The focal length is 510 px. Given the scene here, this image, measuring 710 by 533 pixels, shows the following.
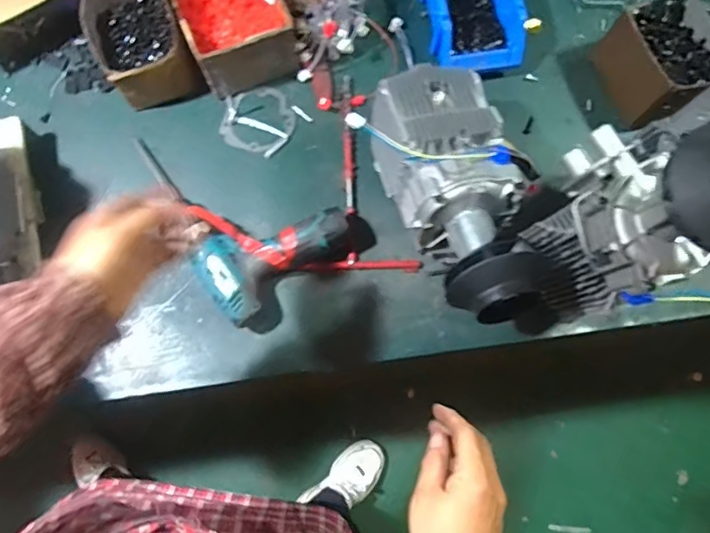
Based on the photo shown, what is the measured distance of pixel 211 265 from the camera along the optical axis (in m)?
0.627

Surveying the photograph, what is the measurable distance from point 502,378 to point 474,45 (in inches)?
45.78

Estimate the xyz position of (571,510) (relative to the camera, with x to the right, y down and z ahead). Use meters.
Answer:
(0.533, 0.602, 1.301)

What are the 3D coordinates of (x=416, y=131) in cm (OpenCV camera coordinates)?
(6.7, -15.2, 57.2)

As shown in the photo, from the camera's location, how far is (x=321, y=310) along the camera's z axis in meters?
0.672

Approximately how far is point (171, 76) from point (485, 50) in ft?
1.425

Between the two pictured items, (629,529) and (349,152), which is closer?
(349,152)

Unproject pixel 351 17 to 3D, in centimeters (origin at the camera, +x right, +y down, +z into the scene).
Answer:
(-0.7, -35.7, 72.7)

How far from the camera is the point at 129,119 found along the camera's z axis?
2.323 ft

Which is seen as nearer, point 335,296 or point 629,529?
point 335,296

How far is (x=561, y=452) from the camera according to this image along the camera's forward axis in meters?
1.319

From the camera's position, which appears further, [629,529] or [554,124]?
[629,529]

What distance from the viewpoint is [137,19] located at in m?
0.692

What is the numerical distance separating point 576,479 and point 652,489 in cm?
17.4

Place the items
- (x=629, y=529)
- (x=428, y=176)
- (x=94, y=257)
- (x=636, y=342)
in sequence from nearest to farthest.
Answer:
1. (x=94, y=257)
2. (x=428, y=176)
3. (x=629, y=529)
4. (x=636, y=342)

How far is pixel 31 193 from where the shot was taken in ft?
2.125

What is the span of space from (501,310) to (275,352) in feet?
0.956

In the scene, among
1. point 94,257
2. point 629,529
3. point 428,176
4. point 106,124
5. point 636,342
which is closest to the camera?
point 94,257

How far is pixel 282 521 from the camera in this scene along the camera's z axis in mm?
723

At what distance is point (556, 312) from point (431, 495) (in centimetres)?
32.2

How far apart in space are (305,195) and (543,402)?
1260 millimetres

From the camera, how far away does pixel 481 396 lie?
1641 mm

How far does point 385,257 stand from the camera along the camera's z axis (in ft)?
2.255
